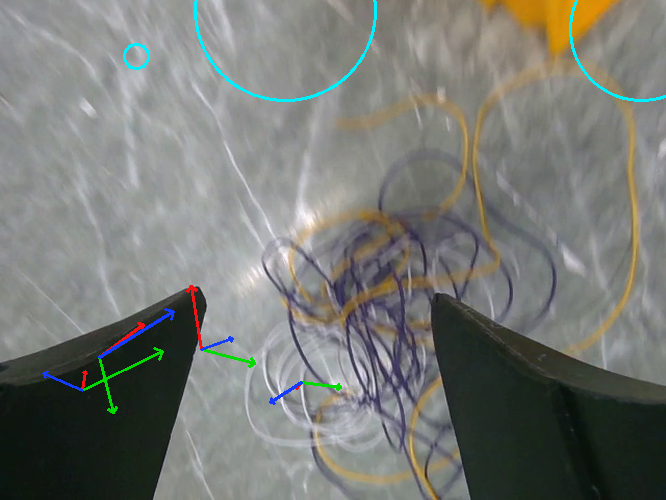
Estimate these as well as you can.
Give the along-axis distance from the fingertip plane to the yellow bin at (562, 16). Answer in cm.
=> 15.1
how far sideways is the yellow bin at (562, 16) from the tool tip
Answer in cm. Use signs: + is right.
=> +12.5
